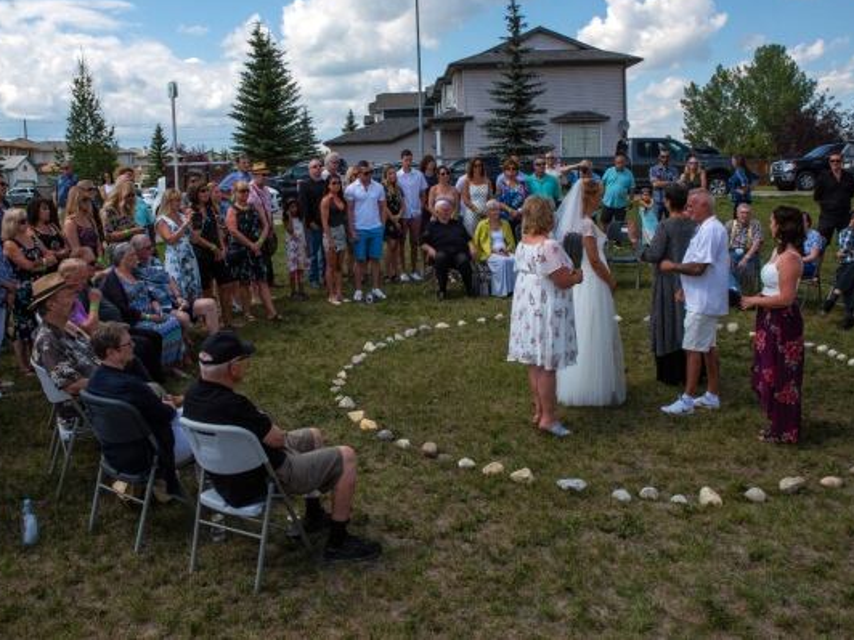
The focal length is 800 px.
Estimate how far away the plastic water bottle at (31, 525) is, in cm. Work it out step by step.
Opposite edges: (29, 498), (30, 546)
Actual span ≈ 28.0 cm
Apparent span = √((30 - 29)² + (546 - 498)²) = 48 px
Distance = focal length · actual span / apparent span = 800 · 28.0 / 48 = 466.7 cm
